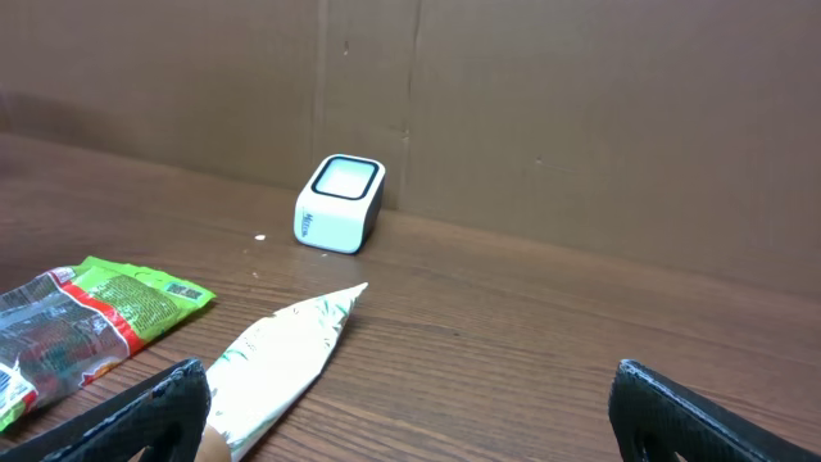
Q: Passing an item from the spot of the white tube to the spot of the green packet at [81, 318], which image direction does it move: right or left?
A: left
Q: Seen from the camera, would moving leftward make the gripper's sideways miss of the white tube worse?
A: no
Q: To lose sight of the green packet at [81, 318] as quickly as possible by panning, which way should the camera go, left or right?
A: right
